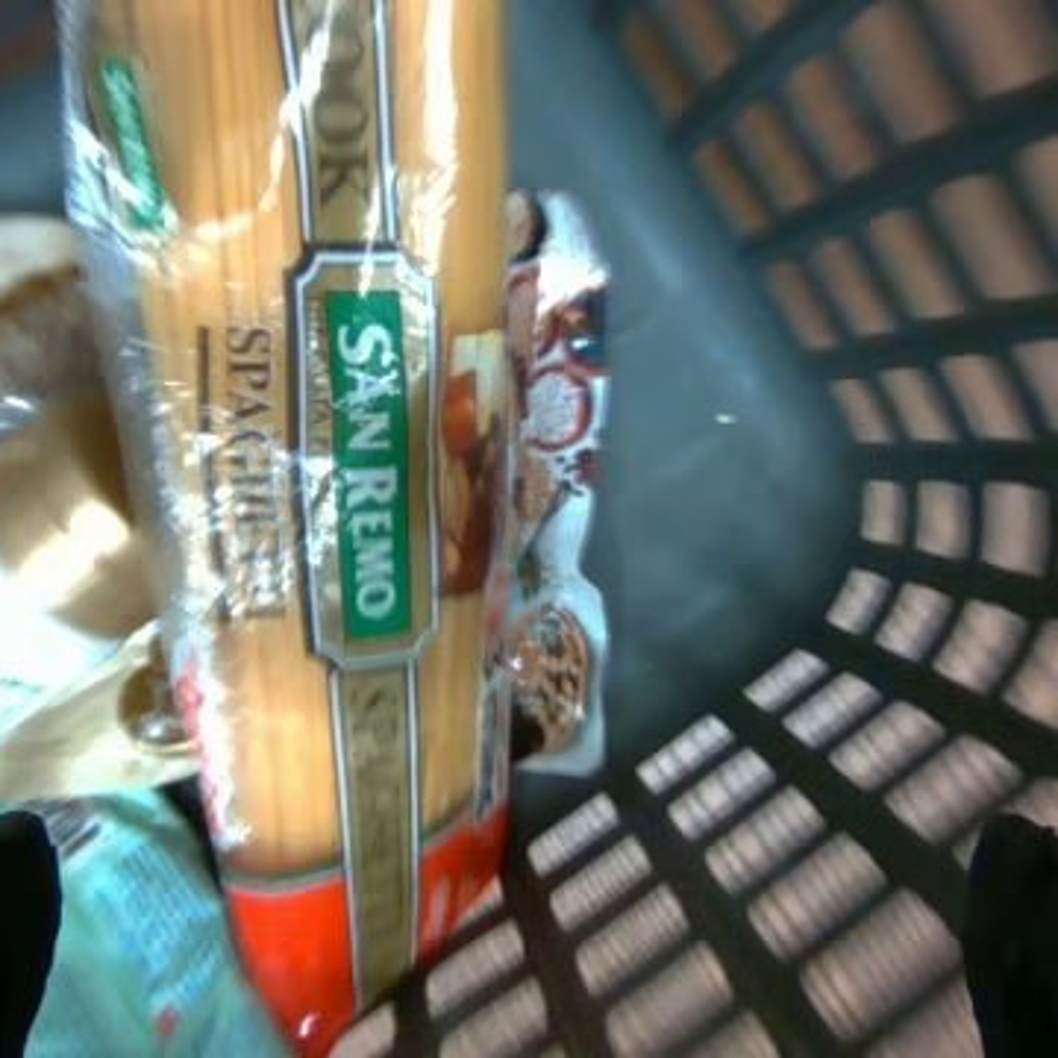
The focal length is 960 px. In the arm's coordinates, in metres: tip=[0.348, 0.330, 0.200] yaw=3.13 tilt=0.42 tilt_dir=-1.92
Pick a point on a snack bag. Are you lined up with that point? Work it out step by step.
Snack bag: at (289, 121)
Spot straight below the gripper: (403, 614)
Offset right in the image ≈ -0.022 m
Offset up in the image ≈ 0.087 m
Image right, in the arm's axes = (cos(yaw), sin(yaw)) = (cos(3.13), sin(3.13)) = (-1.000, 0.012)
Image up, in the arm's axes = (-sin(yaw), cos(yaw)) = (-0.012, -1.000)
Move = offset right × image right + offset up × image up = -0.022 × (-1.000, 0.012) + 0.087 × (-0.012, -1.000) = (0.021, -0.087) m
Goal = tip + move = (0.348, 0.330) + (0.021, -0.087) = (0.369, 0.243) m
Length of the move = √(0.021² + (-0.087)²) = 0.089 m
Lined up (within 0.02 m)? 0.089 ≥ 0.02, so no
